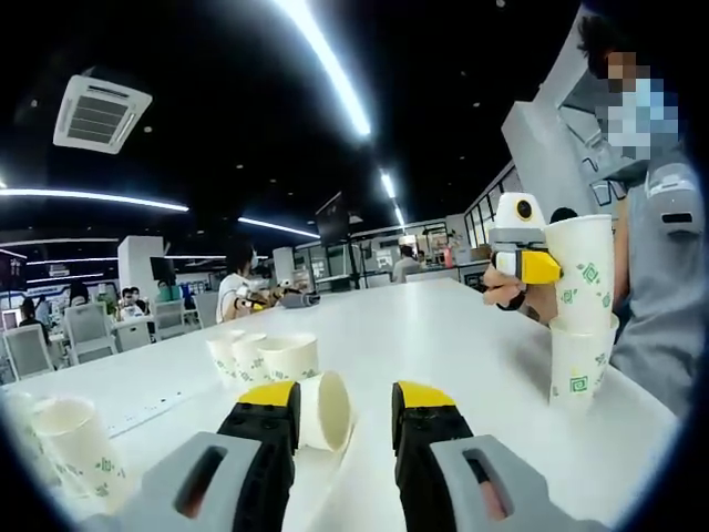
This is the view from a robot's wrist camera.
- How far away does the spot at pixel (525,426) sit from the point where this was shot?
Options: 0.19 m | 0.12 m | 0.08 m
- 0.12 m
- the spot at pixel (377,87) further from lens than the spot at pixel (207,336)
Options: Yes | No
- Yes
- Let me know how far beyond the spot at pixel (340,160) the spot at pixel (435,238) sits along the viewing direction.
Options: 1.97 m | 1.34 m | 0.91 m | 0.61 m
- 1.97 m
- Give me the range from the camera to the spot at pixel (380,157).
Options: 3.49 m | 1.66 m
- 3.49 m
